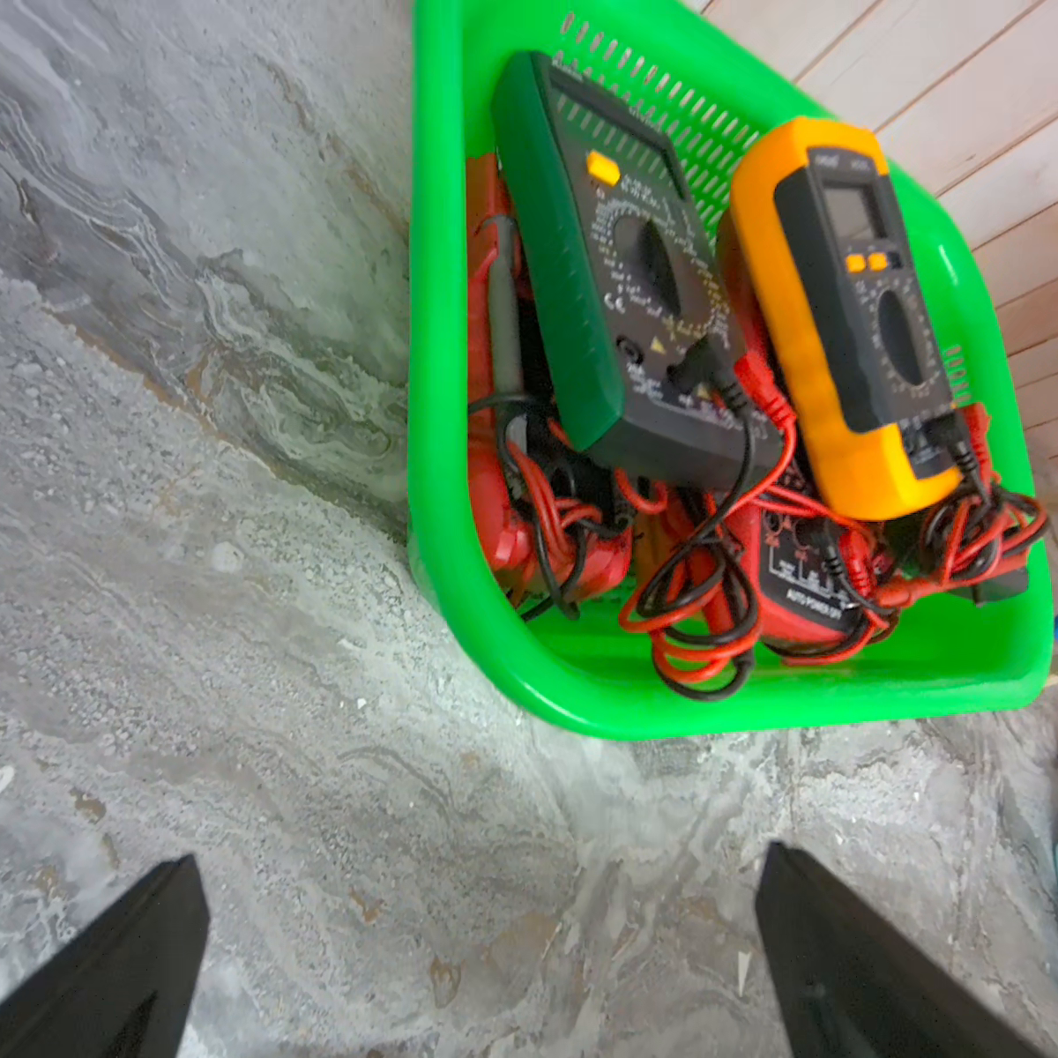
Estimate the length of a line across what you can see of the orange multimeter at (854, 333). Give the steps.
Real span ~ 13.7 cm
Endpoints: (786, 124), (913, 512)
Span in pixels = sqrt((913 - 786)**2 + (512 - 124)**2) = 408 px
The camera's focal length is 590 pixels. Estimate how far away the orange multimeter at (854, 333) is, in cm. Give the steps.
Depth = focal length * real span / span in pixels = 590 * 13.7 / 408 = 19.8 cm
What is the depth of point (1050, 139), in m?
0.394
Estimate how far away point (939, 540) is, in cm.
23.4
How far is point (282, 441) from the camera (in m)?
0.227
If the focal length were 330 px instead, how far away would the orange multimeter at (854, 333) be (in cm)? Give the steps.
Depth = focal length * real span / span in pixels = 330 * 13.7 / 408 = 11.1 cm
